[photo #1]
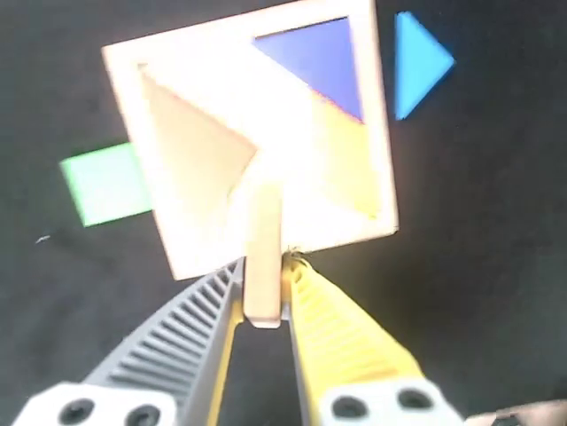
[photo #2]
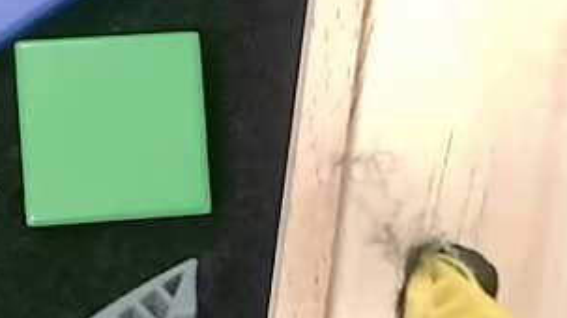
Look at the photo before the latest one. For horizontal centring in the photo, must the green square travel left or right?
right

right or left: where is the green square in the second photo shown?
left

